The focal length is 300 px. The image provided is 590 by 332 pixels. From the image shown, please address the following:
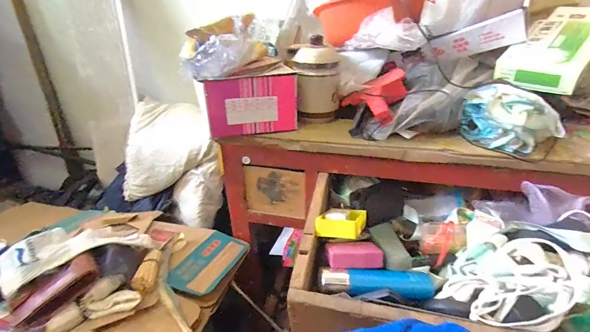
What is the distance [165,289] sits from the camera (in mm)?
512

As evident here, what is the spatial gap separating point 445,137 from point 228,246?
19.09 inches

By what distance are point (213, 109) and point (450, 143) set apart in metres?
0.400

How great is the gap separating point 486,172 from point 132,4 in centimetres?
109.3

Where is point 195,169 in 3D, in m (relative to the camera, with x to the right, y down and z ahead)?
(-0.294, 0.010, 0.873)

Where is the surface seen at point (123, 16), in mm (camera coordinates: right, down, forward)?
(-538, -468, 930)

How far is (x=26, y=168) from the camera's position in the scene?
1194mm

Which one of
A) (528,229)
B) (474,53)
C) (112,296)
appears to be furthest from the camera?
(474,53)

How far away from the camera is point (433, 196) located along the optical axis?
1.877ft

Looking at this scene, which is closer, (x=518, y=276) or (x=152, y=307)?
(x=518, y=276)

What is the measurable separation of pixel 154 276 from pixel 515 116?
2.091 ft

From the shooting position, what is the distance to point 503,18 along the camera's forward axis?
1.611 feet

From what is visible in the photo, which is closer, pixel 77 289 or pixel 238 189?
pixel 77 289

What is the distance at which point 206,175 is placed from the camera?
0.845 meters

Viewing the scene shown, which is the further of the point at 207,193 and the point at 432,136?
the point at 207,193

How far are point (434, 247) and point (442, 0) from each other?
0.425m

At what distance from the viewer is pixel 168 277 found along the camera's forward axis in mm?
536

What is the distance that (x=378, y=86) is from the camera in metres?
0.555

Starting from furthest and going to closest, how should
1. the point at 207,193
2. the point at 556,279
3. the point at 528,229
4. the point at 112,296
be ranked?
1. the point at 207,193
2. the point at 112,296
3. the point at 528,229
4. the point at 556,279

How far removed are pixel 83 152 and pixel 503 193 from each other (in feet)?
4.664

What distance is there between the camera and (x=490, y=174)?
0.482m

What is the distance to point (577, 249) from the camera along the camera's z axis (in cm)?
37.5

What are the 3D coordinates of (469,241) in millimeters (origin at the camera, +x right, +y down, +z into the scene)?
(248, 107, 421)
